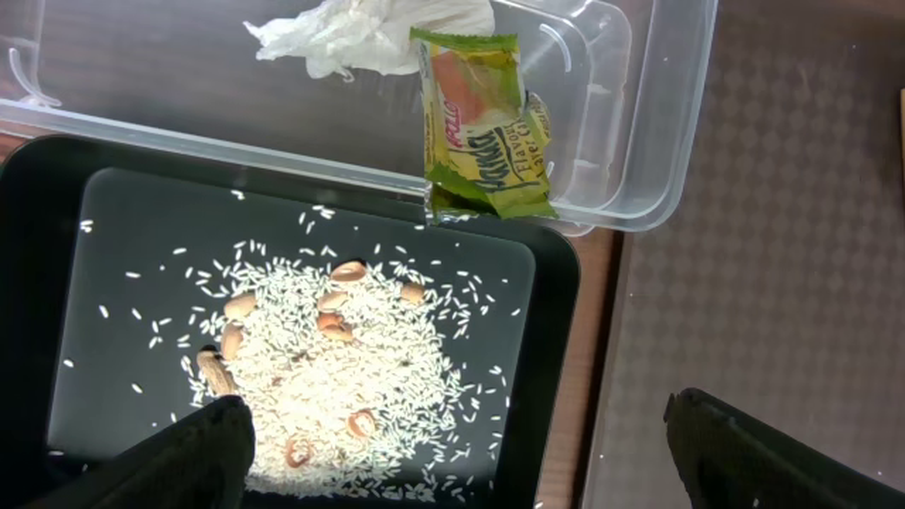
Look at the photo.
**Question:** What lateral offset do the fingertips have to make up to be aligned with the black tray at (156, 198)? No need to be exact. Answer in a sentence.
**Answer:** That's 16 centimetres to the left.

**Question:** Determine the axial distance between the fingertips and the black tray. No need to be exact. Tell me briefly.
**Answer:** 16 centimetres ahead.

